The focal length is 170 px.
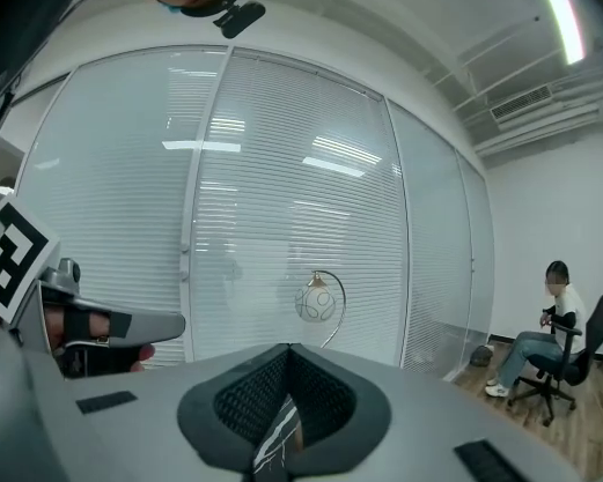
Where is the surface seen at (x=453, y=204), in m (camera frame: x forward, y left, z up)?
(1.210, -1.267, 0.336)

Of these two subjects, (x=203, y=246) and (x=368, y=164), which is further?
(x=368, y=164)

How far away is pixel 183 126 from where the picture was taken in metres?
0.583

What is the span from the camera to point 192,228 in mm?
561

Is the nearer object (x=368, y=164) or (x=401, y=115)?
(x=368, y=164)

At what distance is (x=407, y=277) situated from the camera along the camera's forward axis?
88.6cm

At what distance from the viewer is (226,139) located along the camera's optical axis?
648 mm

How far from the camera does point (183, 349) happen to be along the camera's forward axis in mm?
481

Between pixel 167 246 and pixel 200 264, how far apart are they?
0.137m

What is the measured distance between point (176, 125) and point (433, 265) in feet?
5.190

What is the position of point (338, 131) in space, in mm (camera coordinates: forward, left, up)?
(862, -200, 592)

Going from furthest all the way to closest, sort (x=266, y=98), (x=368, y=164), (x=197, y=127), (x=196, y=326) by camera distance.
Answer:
(x=368, y=164) → (x=266, y=98) → (x=197, y=127) → (x=196, y=326)

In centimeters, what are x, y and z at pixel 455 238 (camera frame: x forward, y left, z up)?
(115.3, -123.0, 4.5)

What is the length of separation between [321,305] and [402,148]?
1168 mm

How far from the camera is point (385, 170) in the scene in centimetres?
94.0

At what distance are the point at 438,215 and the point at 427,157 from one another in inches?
18.62

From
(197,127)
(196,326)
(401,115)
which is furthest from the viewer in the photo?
(401,115)

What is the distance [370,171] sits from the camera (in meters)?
0.893

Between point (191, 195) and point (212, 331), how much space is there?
50.1 cm

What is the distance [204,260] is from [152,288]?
21.7 centimetres

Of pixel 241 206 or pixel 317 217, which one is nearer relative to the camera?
pixel 241 206

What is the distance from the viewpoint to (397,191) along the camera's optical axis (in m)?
0.949

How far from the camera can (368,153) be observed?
0.911 m
